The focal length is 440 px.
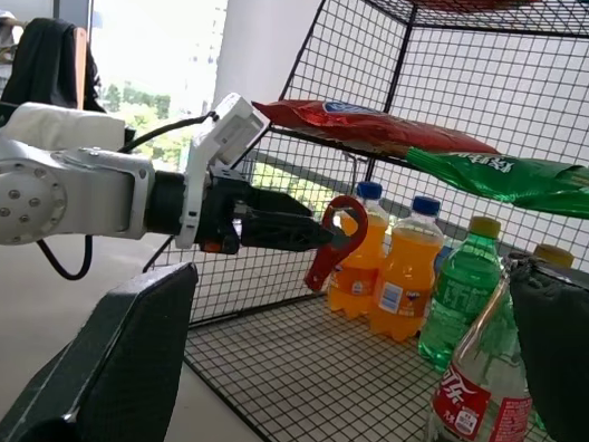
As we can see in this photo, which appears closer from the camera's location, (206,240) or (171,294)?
(171,294)

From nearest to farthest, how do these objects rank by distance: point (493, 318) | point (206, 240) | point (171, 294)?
1. point (171, 294)
2. point (493, 318)
3. point (206, 240)

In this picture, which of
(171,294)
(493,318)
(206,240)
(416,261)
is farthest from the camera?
(416,261)

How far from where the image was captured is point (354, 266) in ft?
1.618

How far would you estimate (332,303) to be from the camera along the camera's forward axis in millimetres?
519

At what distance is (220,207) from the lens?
0.319 meters

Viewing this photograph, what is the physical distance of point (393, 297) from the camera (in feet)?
1.530

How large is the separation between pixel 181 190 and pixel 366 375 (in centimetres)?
24.2

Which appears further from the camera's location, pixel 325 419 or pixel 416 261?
pixel 416 261

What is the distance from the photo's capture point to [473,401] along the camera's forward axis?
244mm

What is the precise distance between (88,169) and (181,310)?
0.763 ft

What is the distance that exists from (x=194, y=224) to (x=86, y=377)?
0.835 feet

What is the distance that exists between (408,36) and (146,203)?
42.2cm

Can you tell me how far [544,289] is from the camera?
0.268 feet

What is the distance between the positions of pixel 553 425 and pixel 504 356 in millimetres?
181

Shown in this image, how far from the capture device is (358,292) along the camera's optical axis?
1.636 feet

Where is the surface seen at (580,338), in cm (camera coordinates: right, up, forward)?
(4.7, -1.9, 6.9)

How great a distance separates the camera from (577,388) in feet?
0.229

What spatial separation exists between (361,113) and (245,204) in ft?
0.382

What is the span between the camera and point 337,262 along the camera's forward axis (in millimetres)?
384

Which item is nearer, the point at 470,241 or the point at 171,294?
the point at 171,294

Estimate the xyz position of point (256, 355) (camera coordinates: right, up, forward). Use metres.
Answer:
(-0.035, -0.125, 0.408)

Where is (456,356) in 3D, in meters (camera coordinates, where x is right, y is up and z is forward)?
(0.098, -0.082, 0.260)
